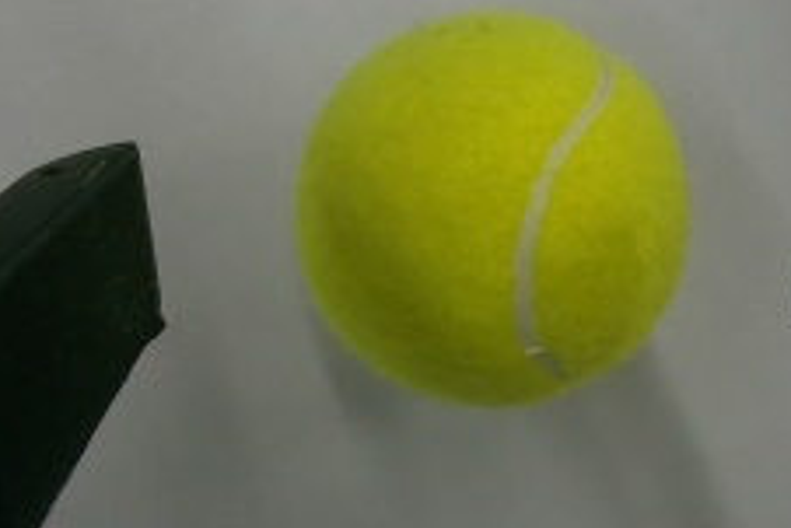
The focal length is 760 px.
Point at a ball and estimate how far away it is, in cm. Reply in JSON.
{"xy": [491, 208], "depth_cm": 10.2}
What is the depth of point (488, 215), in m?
0.102
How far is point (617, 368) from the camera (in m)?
0.157
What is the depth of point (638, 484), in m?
0.153
